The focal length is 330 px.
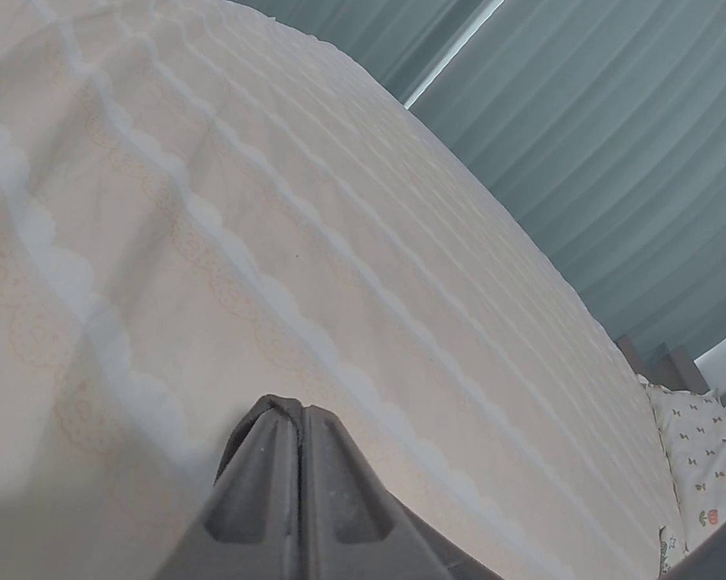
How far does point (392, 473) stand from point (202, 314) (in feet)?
0.355

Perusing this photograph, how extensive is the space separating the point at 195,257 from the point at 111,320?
0.049 meters

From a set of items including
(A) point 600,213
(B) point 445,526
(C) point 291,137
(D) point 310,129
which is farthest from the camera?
(A) point 600,213

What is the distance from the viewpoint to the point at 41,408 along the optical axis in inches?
2.51

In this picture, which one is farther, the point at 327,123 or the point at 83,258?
the point at 327,123

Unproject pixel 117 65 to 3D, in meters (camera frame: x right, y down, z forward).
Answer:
(-0.163, -0.151, 0.155)

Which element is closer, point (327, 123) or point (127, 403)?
point (127, 403)

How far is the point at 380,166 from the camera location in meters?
0.380

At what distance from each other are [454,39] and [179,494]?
1432mm

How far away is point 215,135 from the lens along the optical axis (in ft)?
0.628

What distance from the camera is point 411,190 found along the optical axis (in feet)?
1.329

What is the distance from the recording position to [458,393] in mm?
219

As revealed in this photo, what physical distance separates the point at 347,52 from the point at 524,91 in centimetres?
72.0

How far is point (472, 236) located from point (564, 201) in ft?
3.329

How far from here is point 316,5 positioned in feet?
3.588

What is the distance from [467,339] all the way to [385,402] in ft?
0.418

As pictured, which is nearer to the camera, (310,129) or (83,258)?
(83,258)

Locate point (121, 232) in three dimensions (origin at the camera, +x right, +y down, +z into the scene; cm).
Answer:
(-9.5, -2.1, 10.9)

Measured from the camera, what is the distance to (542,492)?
225mm

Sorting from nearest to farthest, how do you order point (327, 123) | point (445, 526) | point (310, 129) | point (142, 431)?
point (142, 431), point (445, 526), point (310, 129), point (327, 123)

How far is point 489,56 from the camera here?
1038 mm

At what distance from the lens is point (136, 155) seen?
13.3cm

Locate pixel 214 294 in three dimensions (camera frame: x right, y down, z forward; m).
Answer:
(-0.061, 0.003, 0.129)
